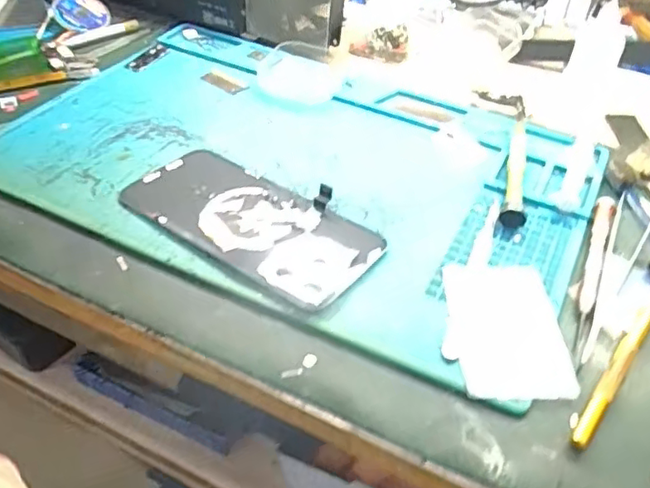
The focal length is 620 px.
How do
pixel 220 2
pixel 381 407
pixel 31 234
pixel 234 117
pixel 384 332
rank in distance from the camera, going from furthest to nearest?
pixel 220 2 → pixel 234 117 → pixel 31 234 → pixel 384 332 → pixel 381 407

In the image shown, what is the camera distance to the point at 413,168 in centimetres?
41.9

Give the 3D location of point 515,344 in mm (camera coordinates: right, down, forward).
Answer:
(97, 51, 311)

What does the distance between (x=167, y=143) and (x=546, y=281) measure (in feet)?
0.863

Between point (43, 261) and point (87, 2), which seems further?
point (87, 2)

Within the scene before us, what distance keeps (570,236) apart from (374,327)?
0.474 ft

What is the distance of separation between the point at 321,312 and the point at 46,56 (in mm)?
338

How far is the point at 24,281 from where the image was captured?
0.343 m

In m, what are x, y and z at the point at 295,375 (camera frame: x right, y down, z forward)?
(-0.014, 0.063, 0.297)

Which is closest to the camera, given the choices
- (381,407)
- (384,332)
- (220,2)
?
(381,407)

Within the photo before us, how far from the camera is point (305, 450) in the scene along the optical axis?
16.08 inches

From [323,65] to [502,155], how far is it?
16.6 cm

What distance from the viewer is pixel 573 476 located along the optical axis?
0.264 meters

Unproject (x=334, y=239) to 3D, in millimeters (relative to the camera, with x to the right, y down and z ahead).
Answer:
(6, -3, 359)

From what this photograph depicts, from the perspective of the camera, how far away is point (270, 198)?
0.385 meters

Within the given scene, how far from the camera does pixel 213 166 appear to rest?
40.9 centimetres

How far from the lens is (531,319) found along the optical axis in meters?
0.325

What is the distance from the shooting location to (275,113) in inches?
18.18

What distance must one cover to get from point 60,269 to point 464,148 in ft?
0.893

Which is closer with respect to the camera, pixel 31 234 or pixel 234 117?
pixel 31 234

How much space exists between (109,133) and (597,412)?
1.142 ft

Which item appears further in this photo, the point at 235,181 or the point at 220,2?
the point at 220,2

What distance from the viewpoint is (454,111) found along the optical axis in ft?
1.535
